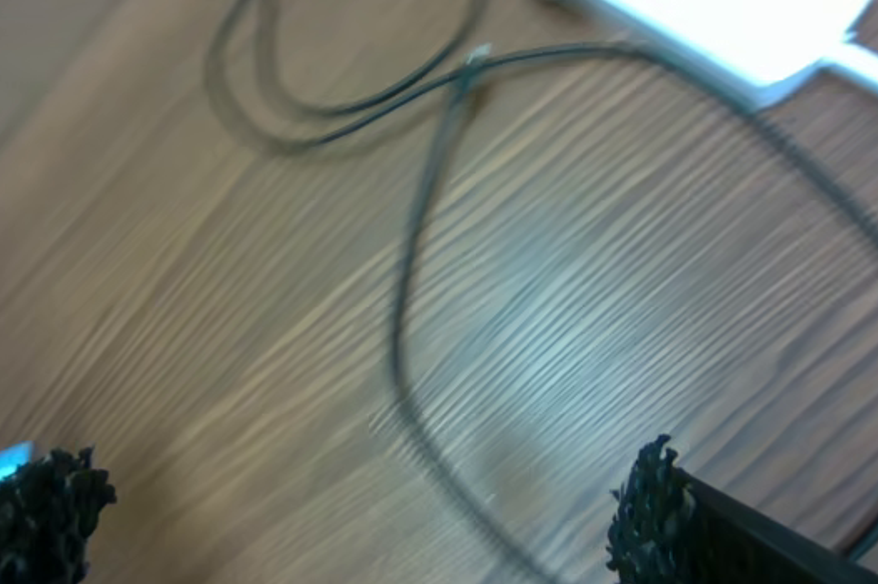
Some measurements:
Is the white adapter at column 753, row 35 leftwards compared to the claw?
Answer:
no
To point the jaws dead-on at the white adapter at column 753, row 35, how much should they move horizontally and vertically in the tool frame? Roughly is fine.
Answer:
Go 17 cm right and 7 cm up.
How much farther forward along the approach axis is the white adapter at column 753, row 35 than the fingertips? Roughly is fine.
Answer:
19 cm along the approach axis.
